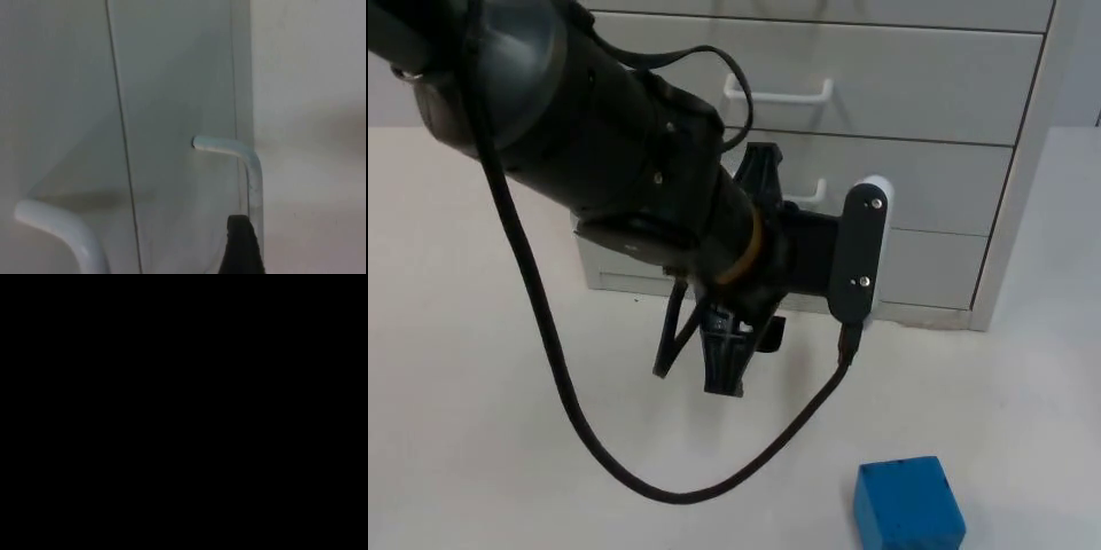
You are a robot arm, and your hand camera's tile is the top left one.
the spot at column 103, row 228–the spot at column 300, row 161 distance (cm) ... 11.2
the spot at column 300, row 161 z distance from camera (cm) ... 18.0
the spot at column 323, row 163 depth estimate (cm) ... 17.3
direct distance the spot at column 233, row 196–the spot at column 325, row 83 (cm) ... 6.9
